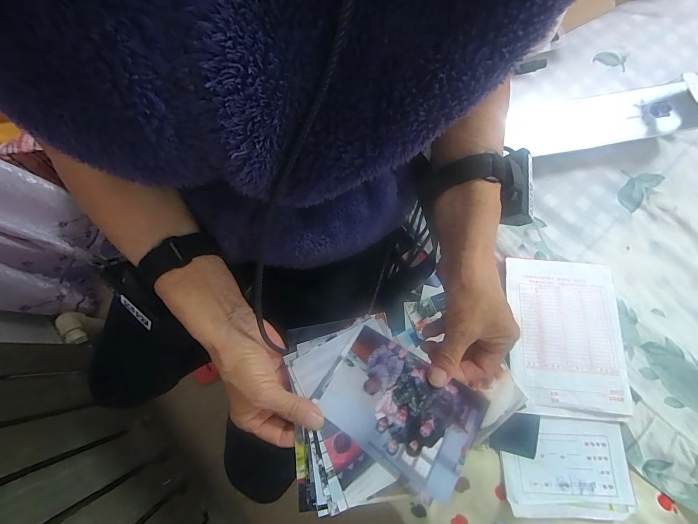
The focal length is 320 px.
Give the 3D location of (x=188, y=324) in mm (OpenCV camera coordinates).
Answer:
(-138, 53, 277)

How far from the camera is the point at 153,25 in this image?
12.0cm

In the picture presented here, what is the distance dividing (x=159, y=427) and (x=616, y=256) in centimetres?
91.7

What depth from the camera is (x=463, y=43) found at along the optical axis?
0.14m

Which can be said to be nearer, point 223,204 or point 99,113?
point 99,113

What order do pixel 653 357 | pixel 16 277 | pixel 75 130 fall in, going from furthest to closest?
pixel 16 277 > pixel 653 357 > pixel 75 130

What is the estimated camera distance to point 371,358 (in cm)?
29.9

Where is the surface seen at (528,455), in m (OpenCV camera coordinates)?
(0.212, 0.228, 0.380)

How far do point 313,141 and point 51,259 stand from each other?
3.140 ft

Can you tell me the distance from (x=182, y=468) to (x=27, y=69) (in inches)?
31.82

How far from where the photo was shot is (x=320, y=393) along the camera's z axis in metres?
0.29

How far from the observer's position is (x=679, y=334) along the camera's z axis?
0.42 m

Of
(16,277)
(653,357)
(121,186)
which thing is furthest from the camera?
(16,277)

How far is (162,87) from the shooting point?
0.13 metres

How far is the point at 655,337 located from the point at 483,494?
298mm

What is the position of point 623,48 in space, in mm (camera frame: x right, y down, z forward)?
(488, -379, 572)

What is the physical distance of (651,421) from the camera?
393 millimetres

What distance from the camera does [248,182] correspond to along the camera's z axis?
0.595 feet

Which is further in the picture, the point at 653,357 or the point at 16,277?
the point at 16,277

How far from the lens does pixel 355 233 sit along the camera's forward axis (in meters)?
0.32

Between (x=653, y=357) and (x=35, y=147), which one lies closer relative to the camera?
(x=653, y=357)

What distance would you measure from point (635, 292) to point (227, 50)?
0.56 meters

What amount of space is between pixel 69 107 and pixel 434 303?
385mm
